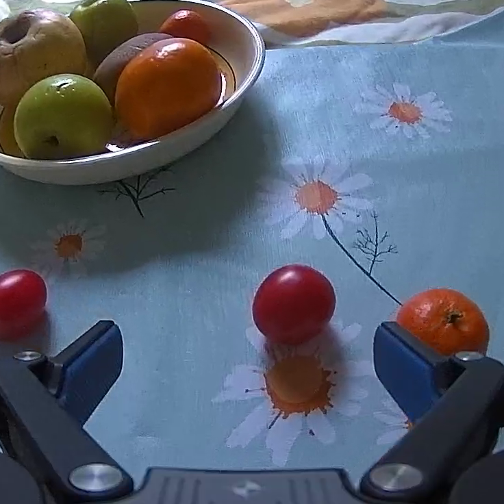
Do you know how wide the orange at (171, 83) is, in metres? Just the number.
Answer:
0.059
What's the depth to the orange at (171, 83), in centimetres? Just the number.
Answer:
25.4
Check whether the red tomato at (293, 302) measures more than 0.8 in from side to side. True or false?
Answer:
true
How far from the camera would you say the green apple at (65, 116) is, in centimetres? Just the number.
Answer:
24.9
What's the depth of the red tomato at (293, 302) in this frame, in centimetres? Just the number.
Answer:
19.4
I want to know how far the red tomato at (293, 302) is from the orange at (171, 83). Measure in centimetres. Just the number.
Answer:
12.9
